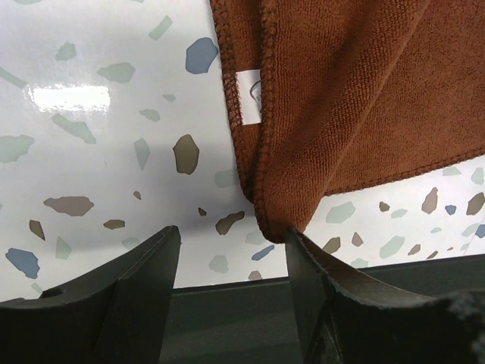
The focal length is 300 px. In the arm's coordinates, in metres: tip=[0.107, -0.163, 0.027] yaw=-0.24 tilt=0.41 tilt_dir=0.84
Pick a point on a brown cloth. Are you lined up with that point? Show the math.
Brown cloth: pixel (373, 83)
Where the gripper would land: (225, 212)
Gap right in the image ≈ 0.061 m
Gap up in the image ≈ 0.071 m
Image right, in the arm's axes = (cos(yaw), sin(yaw)) = (cos(-0.24), sin(-0.24)) = (0.971, -0.238)
Image up, in the arm's axes = (-sin(yaw), cos(yaw)) = (0.238, 0.971)
Move = gap right * image right + gap up * image up = 0.061 * (0.971, -0.238) + 0.071 * (0.238, 0.971) = (0.076, 0.054) m
New position = tip + move = (0.107, -0.163) + (0.076, 0.054) = (0.183, -0.109) m
Length of the move = sqrt(0.076^2 + 0.054^2) = 0.093 m
Lined up (within 0.02 m)? 0.093 >= 0.02, so no
